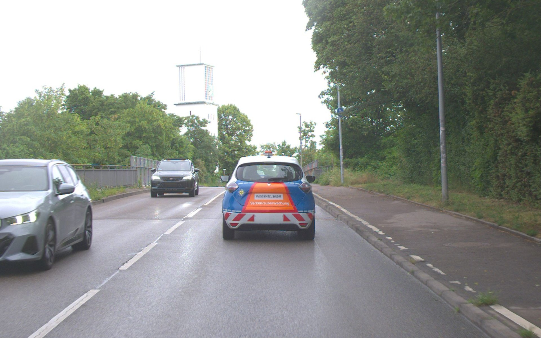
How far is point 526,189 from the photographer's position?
921 inches

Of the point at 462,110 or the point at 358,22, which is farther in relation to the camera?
the point at 358,22

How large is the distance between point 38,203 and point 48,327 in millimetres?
4942

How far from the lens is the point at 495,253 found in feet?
46.8

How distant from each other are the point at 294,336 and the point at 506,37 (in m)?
18.0

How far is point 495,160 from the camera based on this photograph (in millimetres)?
25966

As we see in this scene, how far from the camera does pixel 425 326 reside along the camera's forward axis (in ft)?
29.2

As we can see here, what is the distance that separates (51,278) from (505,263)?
6.03 metres

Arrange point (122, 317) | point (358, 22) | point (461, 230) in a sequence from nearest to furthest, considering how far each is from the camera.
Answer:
point (122, 317)
point (461, 230)
point (358, 22)

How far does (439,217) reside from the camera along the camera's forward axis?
21.5 metres

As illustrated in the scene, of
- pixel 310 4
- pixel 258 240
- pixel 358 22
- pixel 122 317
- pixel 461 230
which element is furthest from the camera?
pixel 310 4

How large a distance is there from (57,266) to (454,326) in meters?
6.82

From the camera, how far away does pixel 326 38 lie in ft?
128

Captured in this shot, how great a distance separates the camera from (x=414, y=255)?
14.4 m

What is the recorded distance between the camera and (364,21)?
3802cm

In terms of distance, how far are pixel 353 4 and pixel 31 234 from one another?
92.1 feet

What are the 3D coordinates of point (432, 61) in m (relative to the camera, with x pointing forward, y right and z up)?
(26.45, 4.49, 2.83)

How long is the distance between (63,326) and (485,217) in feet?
42.2

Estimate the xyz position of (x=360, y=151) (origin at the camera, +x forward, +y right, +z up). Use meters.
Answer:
(64.64, 6.12, 0.94)

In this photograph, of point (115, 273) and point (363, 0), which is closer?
point (115, 273)

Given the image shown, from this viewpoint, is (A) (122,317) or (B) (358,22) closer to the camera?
(A) (122,317)

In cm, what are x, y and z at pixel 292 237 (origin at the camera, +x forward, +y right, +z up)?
(1667, 41, -123)

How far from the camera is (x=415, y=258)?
45.7 feet
